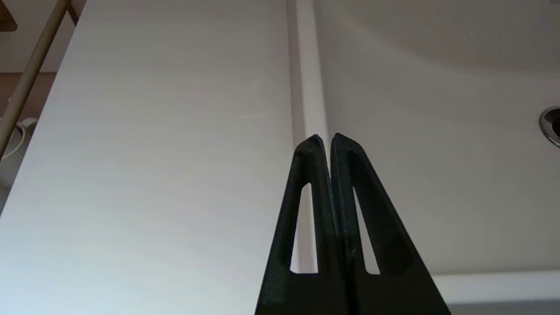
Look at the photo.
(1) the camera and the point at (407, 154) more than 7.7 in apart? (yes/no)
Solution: Yes.
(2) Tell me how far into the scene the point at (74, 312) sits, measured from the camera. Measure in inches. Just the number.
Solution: 9
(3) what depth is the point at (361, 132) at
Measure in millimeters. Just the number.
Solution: 390
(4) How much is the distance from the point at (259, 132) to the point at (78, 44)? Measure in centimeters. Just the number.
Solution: 20
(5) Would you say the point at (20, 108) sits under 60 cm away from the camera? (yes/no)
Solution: Yes.
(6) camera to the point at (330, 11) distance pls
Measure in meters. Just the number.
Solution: 0.42
